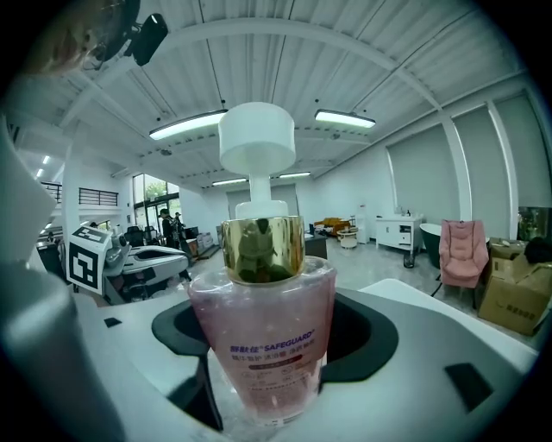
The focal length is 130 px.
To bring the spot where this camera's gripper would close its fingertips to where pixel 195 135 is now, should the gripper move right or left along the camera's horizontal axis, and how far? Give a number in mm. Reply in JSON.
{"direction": "left", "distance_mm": 1437}

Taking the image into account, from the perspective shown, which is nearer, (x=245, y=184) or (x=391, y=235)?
(x=391, y=235)

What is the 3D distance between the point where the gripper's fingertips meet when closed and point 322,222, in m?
5.70

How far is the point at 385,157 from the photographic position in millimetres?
2455

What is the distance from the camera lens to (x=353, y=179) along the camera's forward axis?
3.72m

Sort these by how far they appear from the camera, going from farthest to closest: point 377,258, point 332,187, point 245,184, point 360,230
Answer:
point 245,184, point 332,187, point 360,230, point 377,258

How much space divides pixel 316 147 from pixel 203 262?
4.65m

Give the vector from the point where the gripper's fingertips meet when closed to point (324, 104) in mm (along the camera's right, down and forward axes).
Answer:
(780, -1893, 1464)

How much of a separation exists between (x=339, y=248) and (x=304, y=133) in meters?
2.96

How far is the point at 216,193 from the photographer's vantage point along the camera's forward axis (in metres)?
5.50

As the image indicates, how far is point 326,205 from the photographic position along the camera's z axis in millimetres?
5477

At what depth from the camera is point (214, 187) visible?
546.7 cm

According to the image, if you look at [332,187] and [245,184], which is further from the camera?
[245,184]

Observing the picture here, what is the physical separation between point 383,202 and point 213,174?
5055mm

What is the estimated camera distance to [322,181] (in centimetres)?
548.6

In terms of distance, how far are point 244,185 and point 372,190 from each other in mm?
4889

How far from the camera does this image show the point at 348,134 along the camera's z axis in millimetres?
2440

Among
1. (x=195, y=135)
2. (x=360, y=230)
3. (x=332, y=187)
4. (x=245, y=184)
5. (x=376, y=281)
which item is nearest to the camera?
(x=376, y=281)

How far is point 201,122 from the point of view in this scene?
4.186 ft

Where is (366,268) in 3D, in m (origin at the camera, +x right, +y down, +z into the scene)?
(1.652, 0.861, 2.025)

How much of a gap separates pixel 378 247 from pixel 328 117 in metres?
3.02

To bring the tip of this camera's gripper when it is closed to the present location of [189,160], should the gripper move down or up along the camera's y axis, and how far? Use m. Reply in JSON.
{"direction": "up", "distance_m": 1.540}

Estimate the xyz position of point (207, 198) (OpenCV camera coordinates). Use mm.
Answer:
(-3066, -1026, 5436)

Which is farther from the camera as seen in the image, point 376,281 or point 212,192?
point 212,192

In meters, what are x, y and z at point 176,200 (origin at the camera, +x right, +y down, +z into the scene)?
(-4.893, -0.997, 5.494)

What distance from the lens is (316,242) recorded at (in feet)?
6.06

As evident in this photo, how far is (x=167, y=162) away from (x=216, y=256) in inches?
123.80
